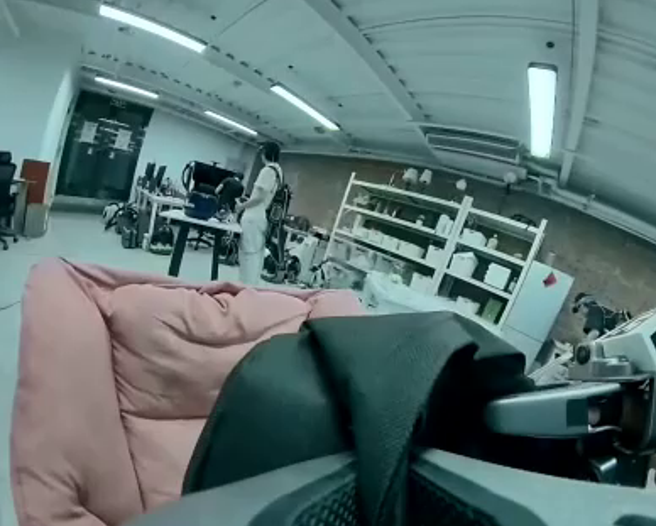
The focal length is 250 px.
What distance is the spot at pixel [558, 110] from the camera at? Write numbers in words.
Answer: One hundred seventy-six centimetres
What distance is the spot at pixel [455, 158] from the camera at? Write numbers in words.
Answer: Three hundred fifty-one centimetres
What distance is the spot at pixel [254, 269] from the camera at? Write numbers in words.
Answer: Two hundred eighty-seven centimetres
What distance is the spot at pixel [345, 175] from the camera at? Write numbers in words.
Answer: Five hundred eight centimetres
